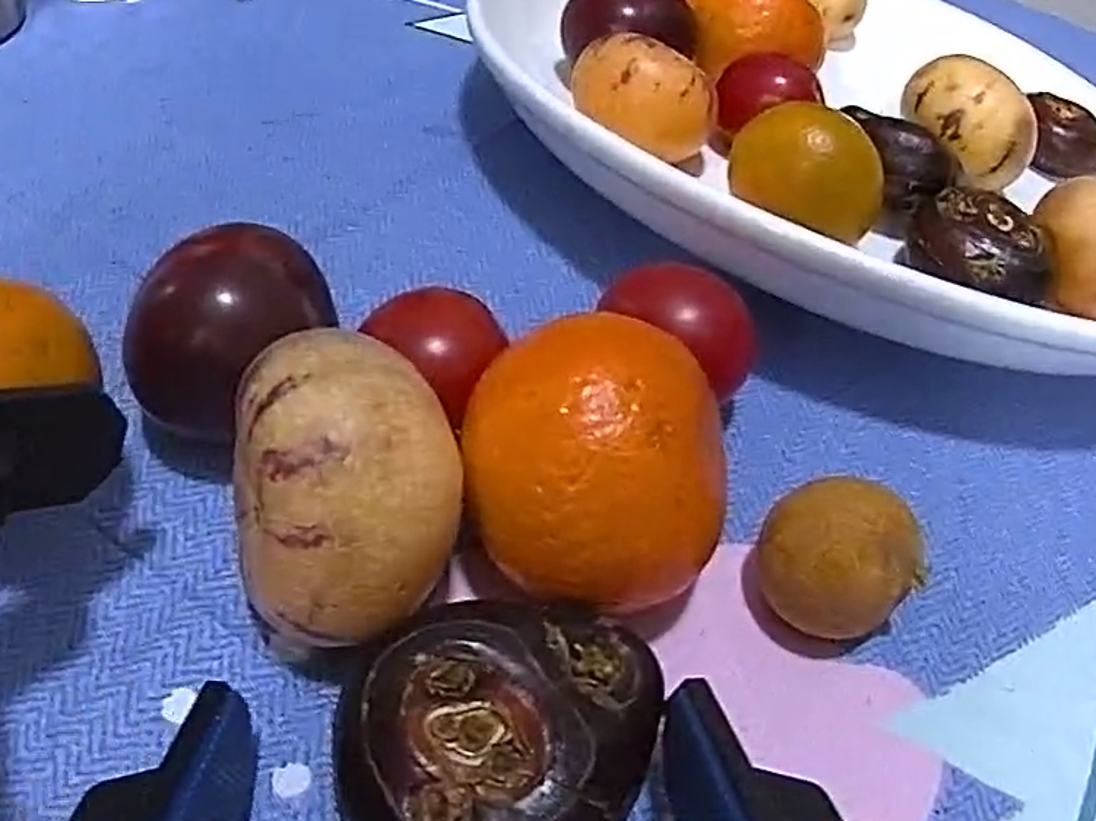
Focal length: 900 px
### If the small brownish fruit located at (838, 557) and the dark brown mangosteen swapped places, on which side of the small brownish fruit located at (838, 557) would the dark brown mangosteen then be in the image, left or right?
right

### If this photo were rotated 90 degrees clockwise, would the small brownish fruit located at (838, 557) end up below or above the dark brown mangosteen?
below

